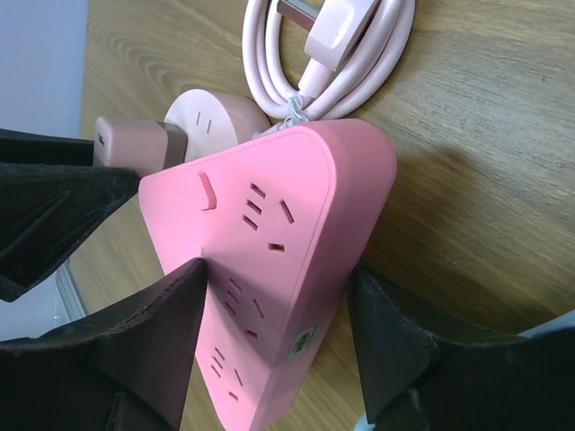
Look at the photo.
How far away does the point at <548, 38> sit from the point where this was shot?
Its depth is about 110 mm.
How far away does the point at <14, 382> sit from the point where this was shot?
Its depth is about 49 mm.
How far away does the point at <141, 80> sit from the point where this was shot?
Its depth is about 326 mm.
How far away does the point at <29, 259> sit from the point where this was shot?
Its depth is about 177 mm.
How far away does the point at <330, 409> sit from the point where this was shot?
Its depth is about 189 mm.
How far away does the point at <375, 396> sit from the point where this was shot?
Its depth is about 103 mm.
